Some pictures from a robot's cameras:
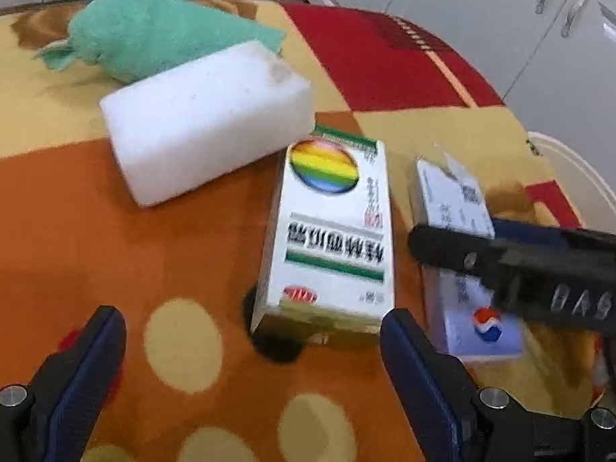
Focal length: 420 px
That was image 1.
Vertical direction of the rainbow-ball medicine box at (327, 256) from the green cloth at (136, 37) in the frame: down
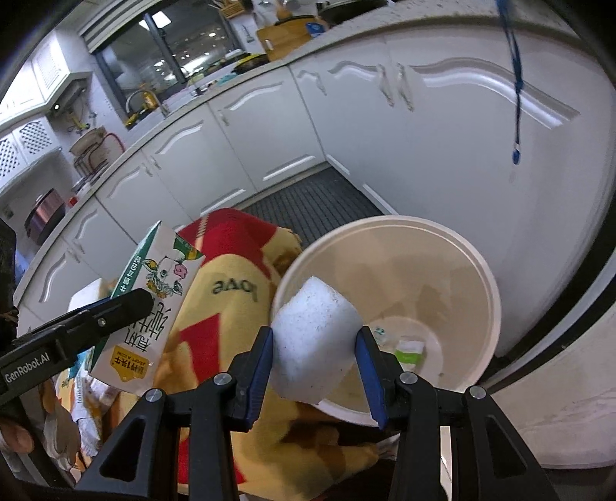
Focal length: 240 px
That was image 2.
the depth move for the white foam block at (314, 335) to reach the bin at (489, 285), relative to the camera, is farther
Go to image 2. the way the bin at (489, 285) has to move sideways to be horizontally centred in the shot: left.
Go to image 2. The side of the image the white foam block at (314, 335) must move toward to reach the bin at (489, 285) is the right.
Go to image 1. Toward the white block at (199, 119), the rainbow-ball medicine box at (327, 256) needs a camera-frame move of 2.0 inches left, 2.1 inches up and 0.3 inches forward.
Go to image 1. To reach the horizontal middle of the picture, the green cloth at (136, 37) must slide right.
